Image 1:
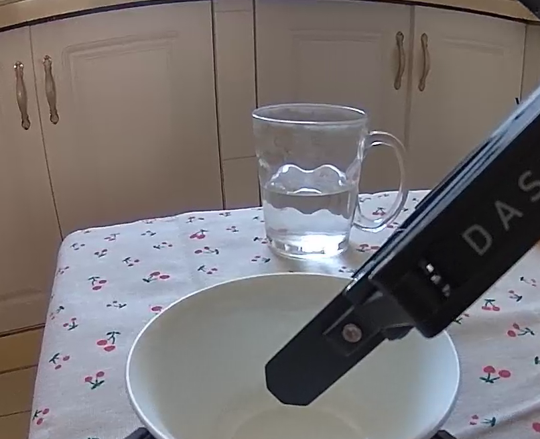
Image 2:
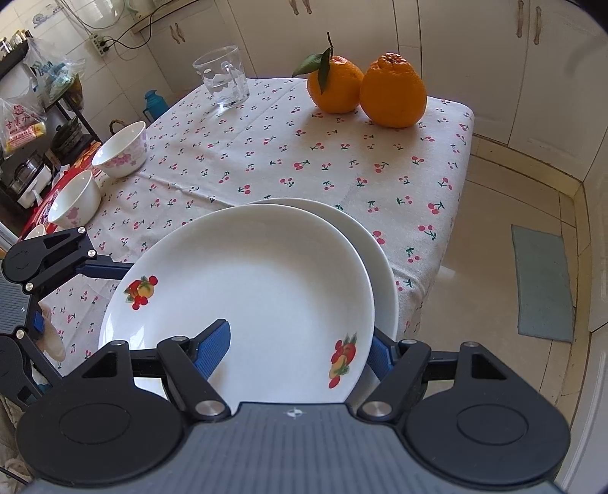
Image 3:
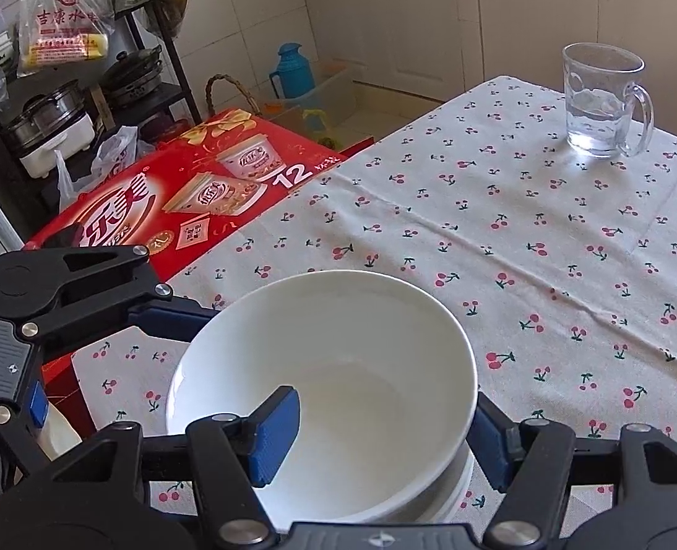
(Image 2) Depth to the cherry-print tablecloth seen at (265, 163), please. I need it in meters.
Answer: 0.314 m.
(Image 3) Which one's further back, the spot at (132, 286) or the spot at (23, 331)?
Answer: The spot at (132, 286).
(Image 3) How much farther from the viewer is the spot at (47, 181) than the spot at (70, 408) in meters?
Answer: 0.696 m.
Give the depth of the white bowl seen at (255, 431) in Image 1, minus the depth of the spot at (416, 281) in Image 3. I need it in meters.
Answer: -0.141 m.
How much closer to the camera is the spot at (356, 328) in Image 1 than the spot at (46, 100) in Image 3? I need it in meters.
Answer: 0.880 m.
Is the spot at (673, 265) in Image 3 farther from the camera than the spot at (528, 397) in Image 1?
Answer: Yep.
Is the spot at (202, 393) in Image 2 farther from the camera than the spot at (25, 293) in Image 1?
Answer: Nope.
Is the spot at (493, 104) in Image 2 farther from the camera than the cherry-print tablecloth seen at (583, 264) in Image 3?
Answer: Yep.
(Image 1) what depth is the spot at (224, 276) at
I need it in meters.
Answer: 0.324 m.
